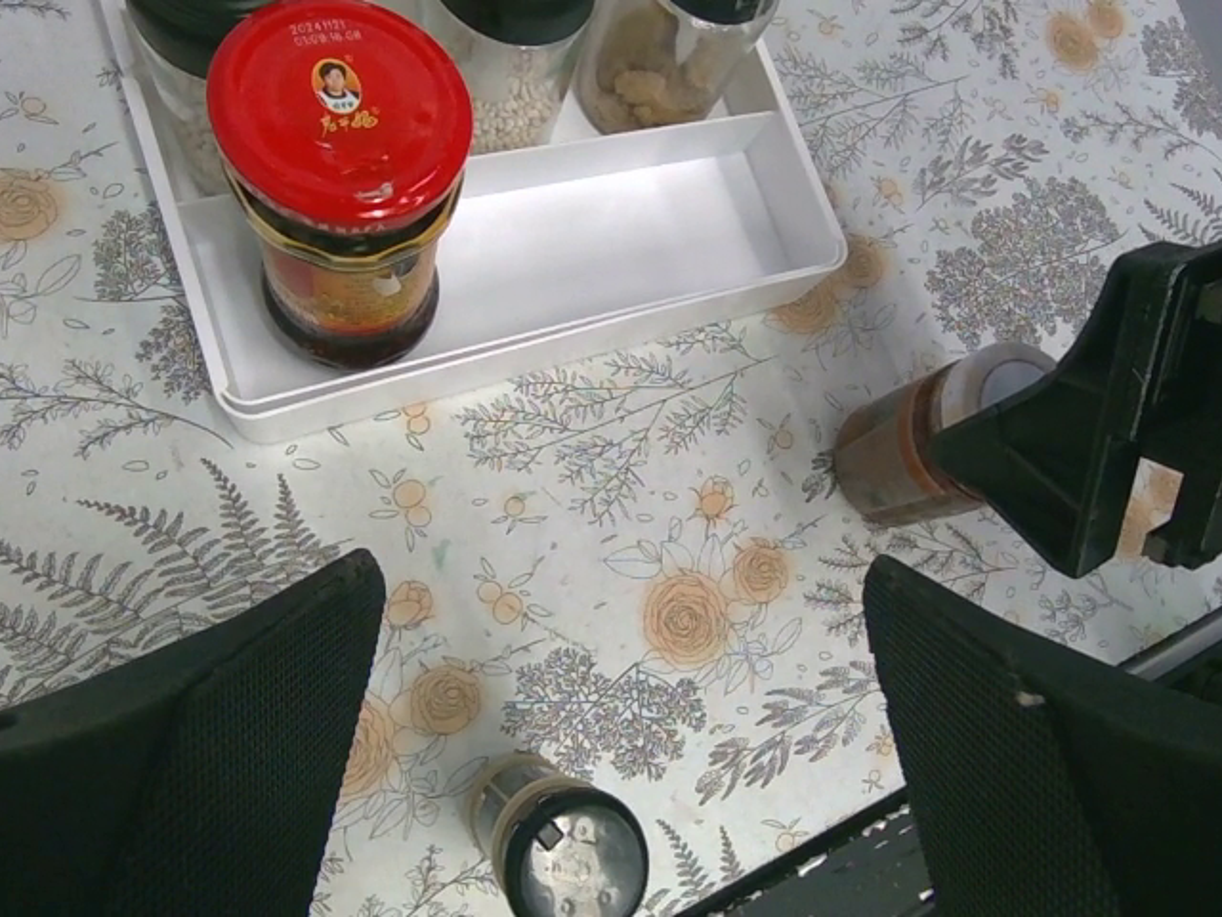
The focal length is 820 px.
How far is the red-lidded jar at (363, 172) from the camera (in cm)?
22.6
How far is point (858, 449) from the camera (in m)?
0.37
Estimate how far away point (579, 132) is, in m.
0.39
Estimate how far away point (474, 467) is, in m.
0.34
